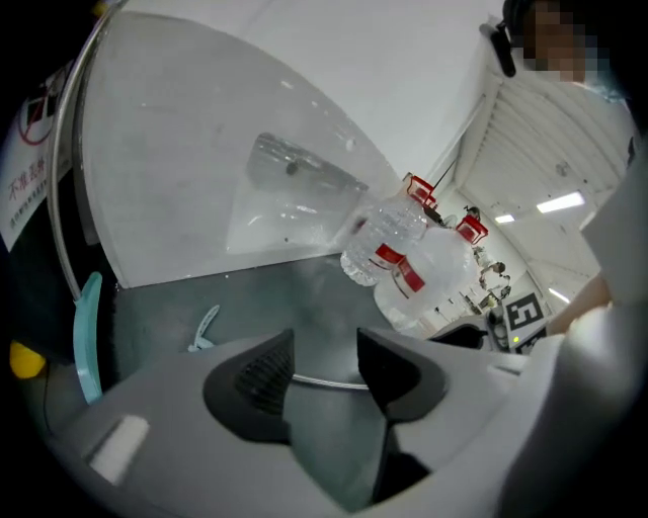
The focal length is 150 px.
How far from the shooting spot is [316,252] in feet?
2.294

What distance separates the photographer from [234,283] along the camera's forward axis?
0.409m

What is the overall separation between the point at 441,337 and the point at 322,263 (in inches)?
22.15

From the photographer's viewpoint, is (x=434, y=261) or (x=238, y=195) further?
(x=434, y=261)

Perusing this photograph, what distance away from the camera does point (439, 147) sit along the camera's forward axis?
113.5cm

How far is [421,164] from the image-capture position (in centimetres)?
116.6

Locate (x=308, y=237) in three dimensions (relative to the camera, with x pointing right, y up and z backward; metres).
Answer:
(-0.068, 0.077, -0.573)

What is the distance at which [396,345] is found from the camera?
0.065m

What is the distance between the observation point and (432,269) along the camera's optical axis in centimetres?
50.4

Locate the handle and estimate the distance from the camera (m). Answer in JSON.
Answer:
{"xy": [326, 383], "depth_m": 0.309}

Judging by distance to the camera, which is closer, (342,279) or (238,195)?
(238,195)

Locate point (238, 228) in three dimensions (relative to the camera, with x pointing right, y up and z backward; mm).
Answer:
(-214, 71, -339)

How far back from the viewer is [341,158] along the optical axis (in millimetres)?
363

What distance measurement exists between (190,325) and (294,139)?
460 millimetres

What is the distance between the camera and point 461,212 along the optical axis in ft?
13.883

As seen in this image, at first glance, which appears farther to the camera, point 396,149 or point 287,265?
point 396,149

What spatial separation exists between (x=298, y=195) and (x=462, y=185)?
613.6 cm

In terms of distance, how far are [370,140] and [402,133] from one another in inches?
24.24
